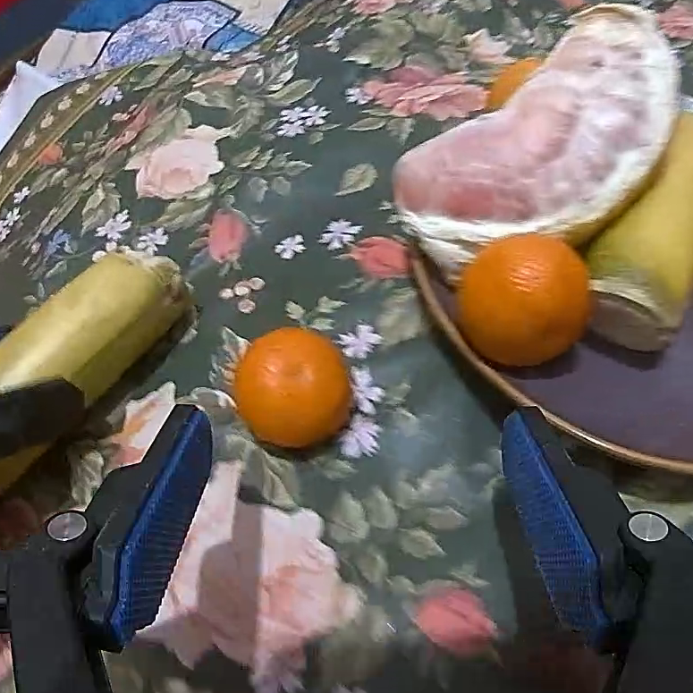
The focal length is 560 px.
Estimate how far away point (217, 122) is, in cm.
24.9
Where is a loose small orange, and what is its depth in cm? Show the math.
Pixel: (291, 375)
Edge pixels: (273, 330), (312, 447)
Apparent size = √((312 - 273)² + (447 - 330)²) = 123 px
Physical size ≈ 3.4 cm
Distance = focal length × physical size / apparent size = 560 × 3.4 / 123 = 15.5 cm
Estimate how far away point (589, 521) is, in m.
0.075
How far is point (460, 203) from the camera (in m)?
0.159
